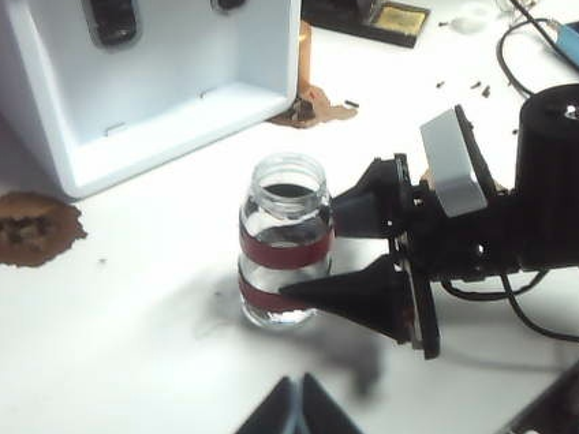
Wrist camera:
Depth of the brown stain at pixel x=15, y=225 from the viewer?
53cm
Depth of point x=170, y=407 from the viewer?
41cm
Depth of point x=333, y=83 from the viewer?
69cm
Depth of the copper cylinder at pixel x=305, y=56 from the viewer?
66cm
